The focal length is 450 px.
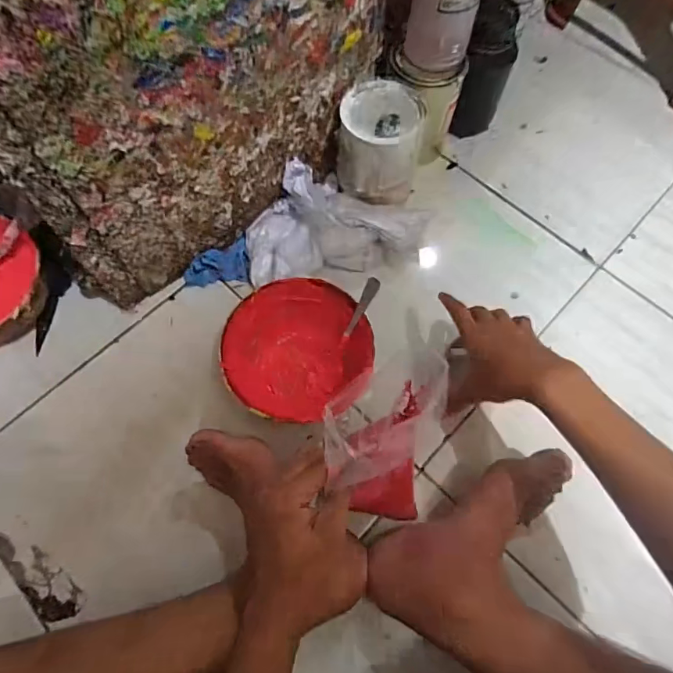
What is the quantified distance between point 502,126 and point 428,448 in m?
0.572

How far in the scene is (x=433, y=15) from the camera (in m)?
0.539

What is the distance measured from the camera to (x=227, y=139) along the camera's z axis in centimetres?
49.8

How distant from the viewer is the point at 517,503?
0.465 meters

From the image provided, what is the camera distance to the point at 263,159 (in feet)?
1.858

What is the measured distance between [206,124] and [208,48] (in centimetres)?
7.6

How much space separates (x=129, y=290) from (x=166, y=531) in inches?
11.82

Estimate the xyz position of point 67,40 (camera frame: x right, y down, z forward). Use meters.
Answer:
(-0.190, -0.209, 0.316)

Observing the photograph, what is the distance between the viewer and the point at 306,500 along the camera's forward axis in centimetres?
35.0

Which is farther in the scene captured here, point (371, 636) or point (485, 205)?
point (485, 205)

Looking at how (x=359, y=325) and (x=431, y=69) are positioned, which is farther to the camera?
(x=431, y=69)

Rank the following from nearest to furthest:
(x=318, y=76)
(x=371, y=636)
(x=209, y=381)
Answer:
(x=371, y=636) → (x=318, y=76) → (x=209, y=381)

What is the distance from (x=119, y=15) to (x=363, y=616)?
0.585 m

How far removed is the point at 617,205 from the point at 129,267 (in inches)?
28.43

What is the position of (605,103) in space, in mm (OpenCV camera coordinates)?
(469, -407, 793)

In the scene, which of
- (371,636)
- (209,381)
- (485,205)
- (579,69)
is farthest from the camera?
(579,69)

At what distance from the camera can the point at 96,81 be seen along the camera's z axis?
1.157 feet

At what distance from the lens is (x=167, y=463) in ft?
1.794

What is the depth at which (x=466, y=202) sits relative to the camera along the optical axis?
0.690 metres

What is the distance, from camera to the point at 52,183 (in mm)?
395

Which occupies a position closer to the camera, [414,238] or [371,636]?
[371,636]

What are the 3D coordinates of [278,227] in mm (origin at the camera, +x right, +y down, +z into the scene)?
(-80, -150, 619)

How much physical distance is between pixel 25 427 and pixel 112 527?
6.59 inches
